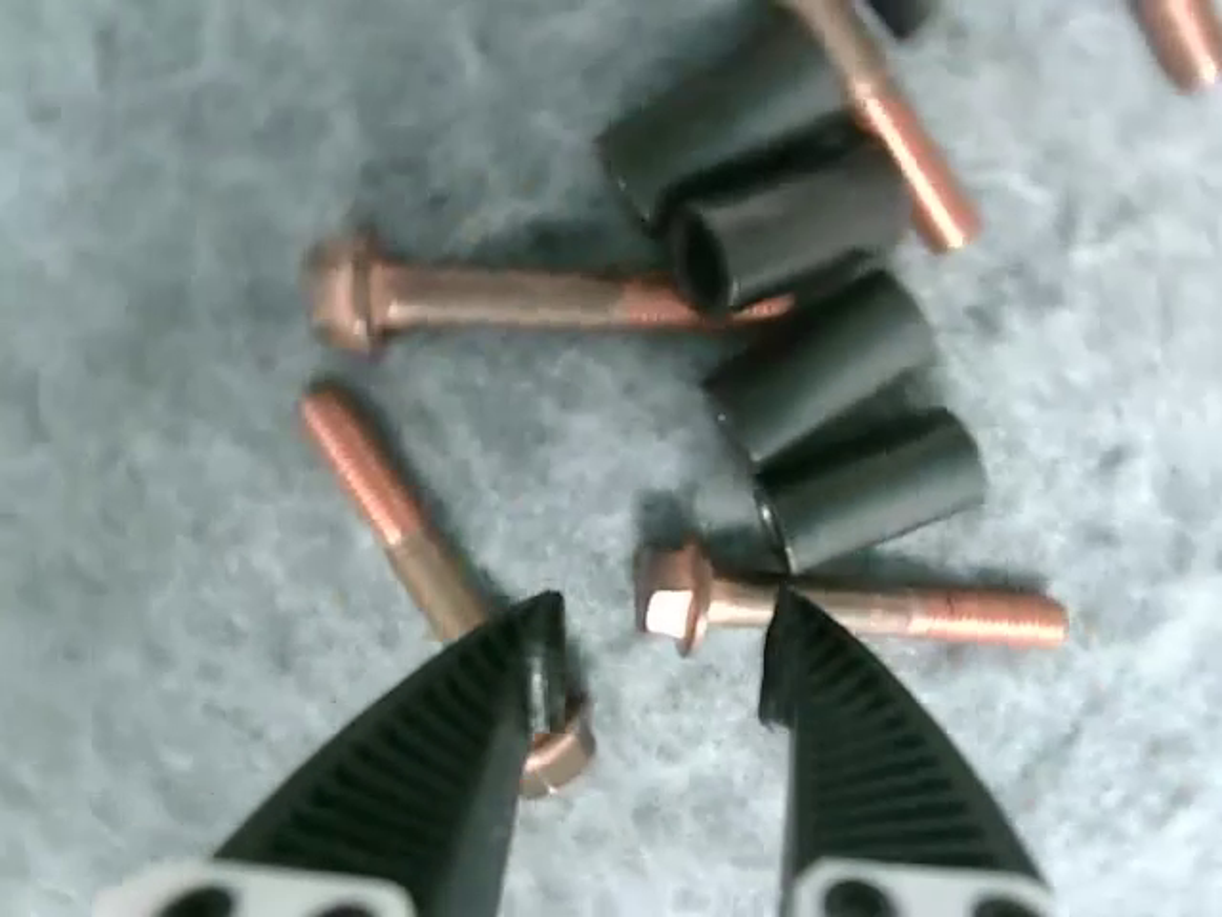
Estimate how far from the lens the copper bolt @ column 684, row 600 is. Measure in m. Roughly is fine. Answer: 0.13 m.
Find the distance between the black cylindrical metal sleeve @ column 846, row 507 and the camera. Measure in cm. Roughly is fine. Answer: 13 cm.
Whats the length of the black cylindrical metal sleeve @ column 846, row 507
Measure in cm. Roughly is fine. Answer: 3 cm.
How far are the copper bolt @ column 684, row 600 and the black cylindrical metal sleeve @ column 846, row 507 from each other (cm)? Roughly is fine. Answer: 3 cm.
